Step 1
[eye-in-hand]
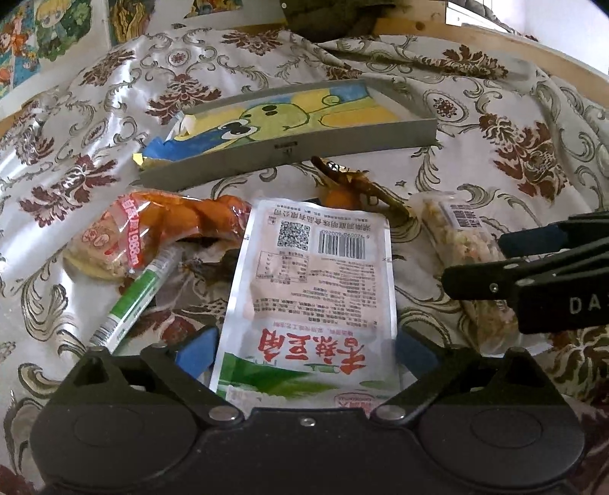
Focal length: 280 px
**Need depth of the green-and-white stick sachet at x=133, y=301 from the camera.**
15.7 cm

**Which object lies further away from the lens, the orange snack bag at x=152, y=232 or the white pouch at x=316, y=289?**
The orange snack bag

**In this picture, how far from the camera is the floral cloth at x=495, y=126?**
29.0 cm

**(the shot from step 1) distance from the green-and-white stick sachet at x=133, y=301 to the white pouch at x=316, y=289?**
11.7 cm

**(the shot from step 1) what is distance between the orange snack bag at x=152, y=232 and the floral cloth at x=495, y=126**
41.6 cm

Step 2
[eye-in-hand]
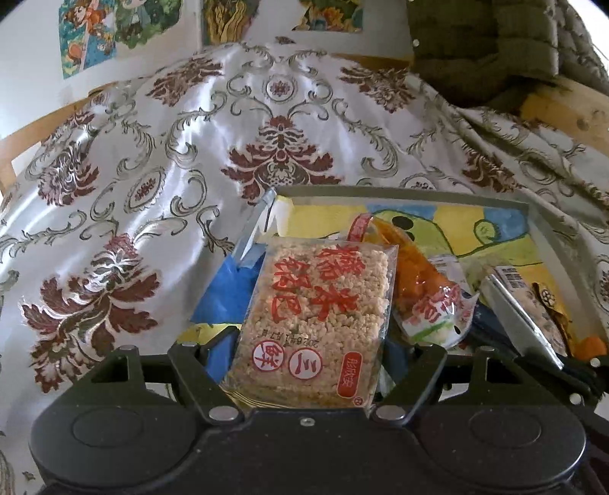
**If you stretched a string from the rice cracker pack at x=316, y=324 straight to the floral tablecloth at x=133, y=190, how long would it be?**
32.9 cm

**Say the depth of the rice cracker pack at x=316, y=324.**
12.6 cm

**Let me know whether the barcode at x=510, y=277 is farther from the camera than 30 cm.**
No

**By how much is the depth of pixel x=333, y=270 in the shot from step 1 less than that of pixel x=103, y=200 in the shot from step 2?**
14.0 cm

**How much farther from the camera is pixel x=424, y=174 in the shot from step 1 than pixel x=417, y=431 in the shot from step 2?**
22.0 cm

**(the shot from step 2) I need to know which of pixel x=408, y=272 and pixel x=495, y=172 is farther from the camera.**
Pixel x=495, y=172

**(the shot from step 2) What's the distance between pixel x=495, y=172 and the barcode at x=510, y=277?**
24.4 cm

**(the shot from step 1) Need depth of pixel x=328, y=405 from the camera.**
12.1 cm

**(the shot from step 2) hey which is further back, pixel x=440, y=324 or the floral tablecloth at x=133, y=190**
The floral tablecloth at x=133, y=190

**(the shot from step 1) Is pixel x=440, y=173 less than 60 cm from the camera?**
Yes

